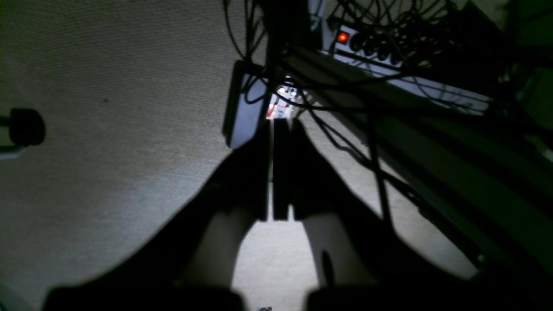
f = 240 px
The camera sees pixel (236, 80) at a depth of 0.561 metres.
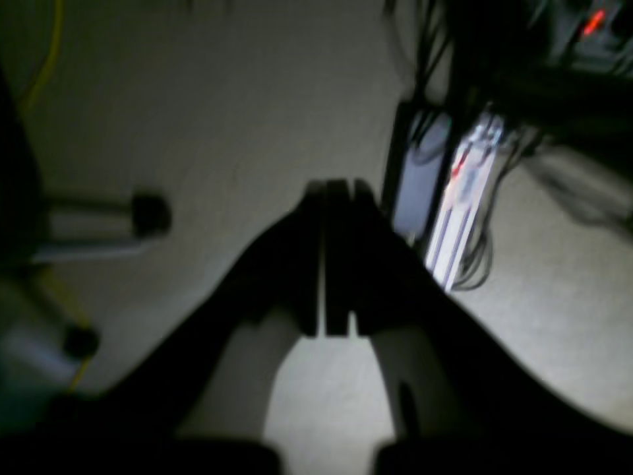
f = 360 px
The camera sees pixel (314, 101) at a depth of 0.529 metres.
